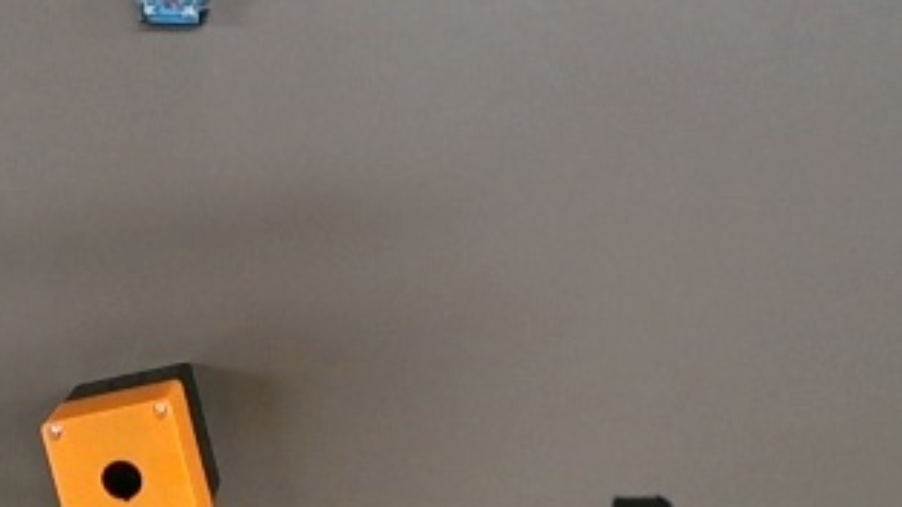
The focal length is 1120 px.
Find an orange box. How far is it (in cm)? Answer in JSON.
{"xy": [131, 456], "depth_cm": 59.9}
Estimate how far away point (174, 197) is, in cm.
64.6
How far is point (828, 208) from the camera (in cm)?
62.9
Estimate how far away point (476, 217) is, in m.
0.639
